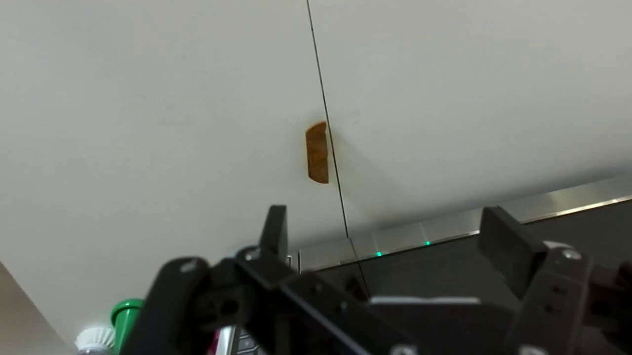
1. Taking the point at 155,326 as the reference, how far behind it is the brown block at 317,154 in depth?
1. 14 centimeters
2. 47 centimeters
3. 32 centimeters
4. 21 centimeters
3.
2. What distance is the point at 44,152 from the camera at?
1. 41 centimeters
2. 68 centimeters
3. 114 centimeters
1.
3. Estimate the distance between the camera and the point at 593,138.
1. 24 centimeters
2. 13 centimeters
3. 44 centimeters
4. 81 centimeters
3.
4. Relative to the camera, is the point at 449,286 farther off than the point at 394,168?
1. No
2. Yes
1.
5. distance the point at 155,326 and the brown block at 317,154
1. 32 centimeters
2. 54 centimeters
1.
